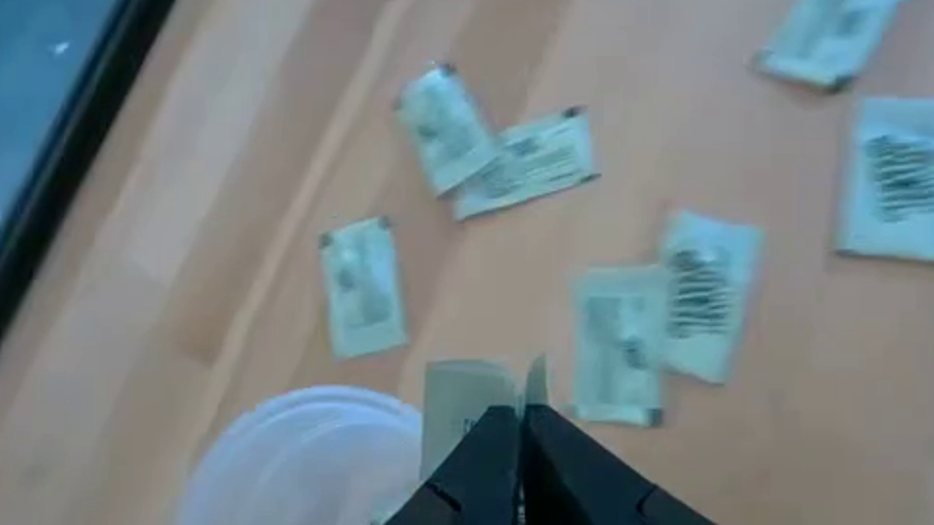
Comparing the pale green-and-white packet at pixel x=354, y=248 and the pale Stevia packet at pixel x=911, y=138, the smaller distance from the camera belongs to the pale Stevia packet.
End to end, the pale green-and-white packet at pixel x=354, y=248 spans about 6.1 cm.
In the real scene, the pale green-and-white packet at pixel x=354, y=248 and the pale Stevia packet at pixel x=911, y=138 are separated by 22.4 cm, point to point.
